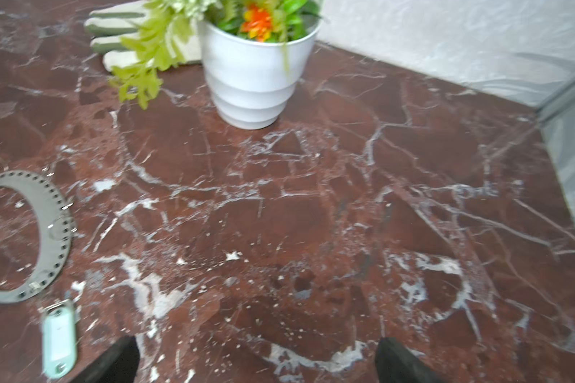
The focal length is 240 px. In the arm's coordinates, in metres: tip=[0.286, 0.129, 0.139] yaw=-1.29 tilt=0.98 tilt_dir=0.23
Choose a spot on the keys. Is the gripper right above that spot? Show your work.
Keys: pixel (59, 337)
Going straight down, the gripper lands at: (239, 351)
Error right in the picture ≈ -0.146 m
Error up in the picture ≈ 0.010 m
Picture right, in the arm's axes = (cos(yaw), sin(yaw)) = (cos(-1.29), sin(-1.29)) = (0.277, -0.961)
Picture up, in the arm's axes = (-sin(yaw), cos(yaw)) = (0.961, 0.277)
Move = error right * picture right + error up * picture up = -0.146 * (0.277, -0.961) + 0.010 * (0.961, 0.277) = (-0.031, 0.143) m
Goal = tip + move = (0.286, 0.129) + (-0.031, 0.143) = (0.255, 0.272) m
Distance to move = sqrt((-0.031)^2 + 0.143^2) = 0.146 m
Lined up (within 0.02 m)? 0.146 >= 0.02, so no
